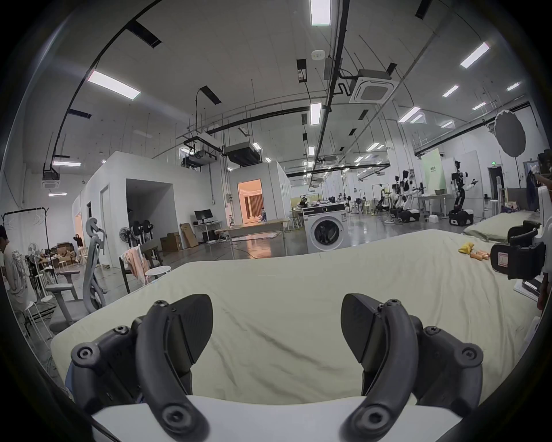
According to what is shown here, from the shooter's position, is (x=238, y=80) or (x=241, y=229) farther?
(x=238, y=80)

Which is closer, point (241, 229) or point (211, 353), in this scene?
point (211, 353)

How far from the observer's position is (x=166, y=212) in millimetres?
5014

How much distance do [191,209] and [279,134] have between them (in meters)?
6.31

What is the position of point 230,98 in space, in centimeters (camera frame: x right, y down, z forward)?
(-172.5, -456.0, 480.0)

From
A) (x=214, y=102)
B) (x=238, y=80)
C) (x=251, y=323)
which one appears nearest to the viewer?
(x=251, y=323)

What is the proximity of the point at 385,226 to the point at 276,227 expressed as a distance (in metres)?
3.81

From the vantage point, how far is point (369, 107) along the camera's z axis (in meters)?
5.76

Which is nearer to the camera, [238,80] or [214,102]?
[238,80]

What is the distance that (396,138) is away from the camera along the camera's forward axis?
5273 millimetres

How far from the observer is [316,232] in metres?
2.24

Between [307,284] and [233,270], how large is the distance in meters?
0.46

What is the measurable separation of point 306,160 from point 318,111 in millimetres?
5056

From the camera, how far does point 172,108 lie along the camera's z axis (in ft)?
14.11

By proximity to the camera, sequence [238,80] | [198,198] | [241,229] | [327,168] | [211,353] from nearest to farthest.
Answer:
1. [211,353]
2. [241,229]
3. [238,80]
4. [198,198]
5. [327,168]

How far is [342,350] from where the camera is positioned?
25.8 cm

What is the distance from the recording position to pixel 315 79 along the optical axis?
417.2cm

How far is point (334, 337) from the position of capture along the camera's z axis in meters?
0.30

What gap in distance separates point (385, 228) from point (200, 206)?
22.100 feet

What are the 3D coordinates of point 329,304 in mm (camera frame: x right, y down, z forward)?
(164, 256, 447)

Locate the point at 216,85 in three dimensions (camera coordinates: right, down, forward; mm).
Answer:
(-2010, -4505, 3942)

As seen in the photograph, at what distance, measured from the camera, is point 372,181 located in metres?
7.37

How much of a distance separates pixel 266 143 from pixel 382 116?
6.43 meters
